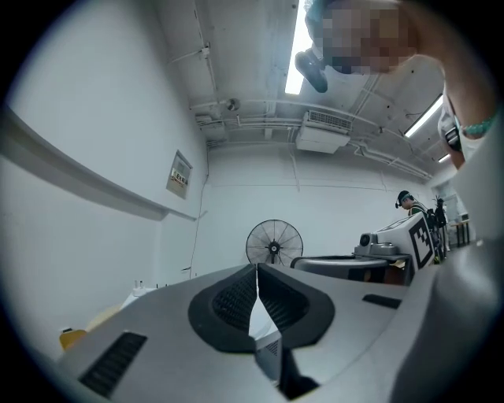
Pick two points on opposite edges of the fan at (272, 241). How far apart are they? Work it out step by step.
True span ≈ 76.9 cm
Edges: (247, 240), (302, 244)
Span in pixels = √((302 − 247)² + (244 − 240)²) = 55 px
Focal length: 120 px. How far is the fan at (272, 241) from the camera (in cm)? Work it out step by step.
Distance from the camera = focal length × true span ÷ span in pixels = 120 × 76.9 ÷ 55 = 167.8 cm
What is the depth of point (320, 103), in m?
1.568
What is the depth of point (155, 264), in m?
1.016
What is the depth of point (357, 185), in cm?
206.2
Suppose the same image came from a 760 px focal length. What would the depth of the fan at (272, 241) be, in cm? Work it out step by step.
Distance from the camera = focal length × true span ÷ span in pixels = 760 × 76.9 ÷ 55 = 1062.6 cm
